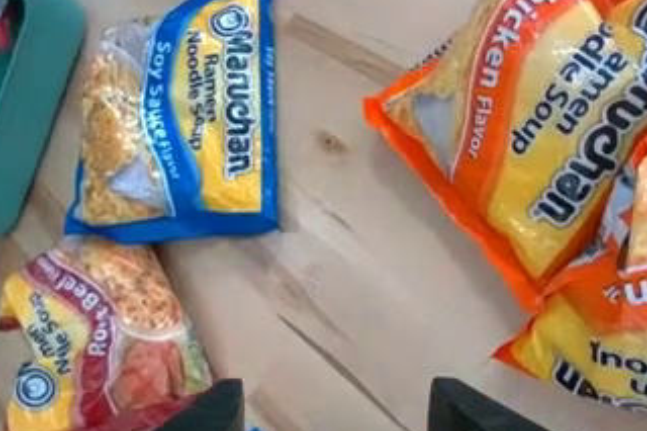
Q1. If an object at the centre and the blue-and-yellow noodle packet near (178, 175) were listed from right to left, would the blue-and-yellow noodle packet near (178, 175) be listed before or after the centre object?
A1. After

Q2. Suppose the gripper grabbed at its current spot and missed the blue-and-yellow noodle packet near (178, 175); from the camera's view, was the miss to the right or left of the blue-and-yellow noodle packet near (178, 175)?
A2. Right

